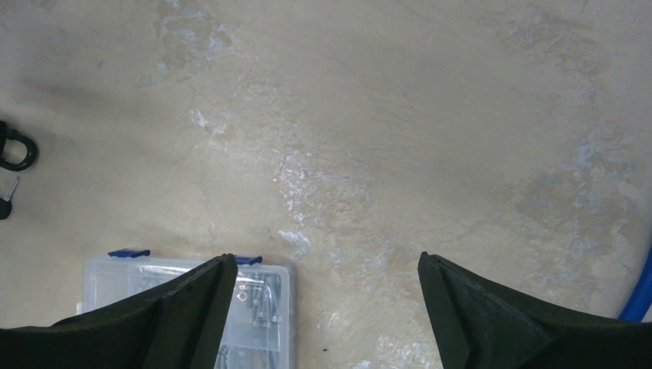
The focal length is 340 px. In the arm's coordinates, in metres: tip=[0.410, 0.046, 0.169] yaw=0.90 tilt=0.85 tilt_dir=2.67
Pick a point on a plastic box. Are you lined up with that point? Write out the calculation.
Plastic box: at (257, 346)
Spot straight below the gripper: (365, 244)
Offset right in the image ≈ -0.087 m
Offset up in the image ≈ -0.082 m
Image right, in the arm's axes = (cos(yaw), sin(yaw)) = (cos(0.90), sin(0.90)) = (0.622, 0.783)
Image up, in the arm's axes = (-sin(yaw), cos(yaw)) = (-0.783, 0.622)
Move = offset right × image right + offset up × image up = -0.087 × (0.622, 0.783) + (-0.082) × (-0.783, 0.622) = (0.010, -0.119) m
Goal = tip + move = (0.410, 0.046) + (0.010, -0.119) = (0.420, -0.073) m
Distance to move = √(0.010² + (-0.119)²) = 0.119 m
Lined up (within 0.02 m)? 0.119 ≥ 0.02, so no
